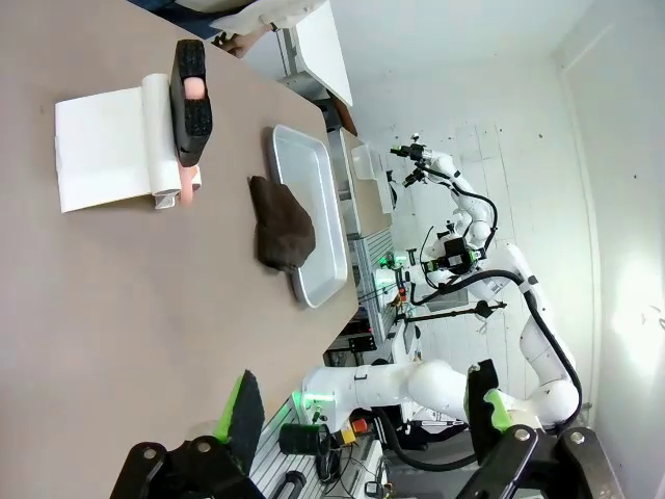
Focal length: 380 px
Input: From this vantage point, how far off is the cloth near [281, 224]? (in meters)
Output: The depth of the cloth near [281, 224] is 0.61m.
Input: From this vantage point, how far off is the spot at [566, 180]? (in meters)
Output: The depth of the spot at [566, 180] is 3.28m.
Input: From this vantage point, how far off is the spot at [486, 101]? (in meters)
Output: The depth of the spot at [486, 101] is 3.45m.
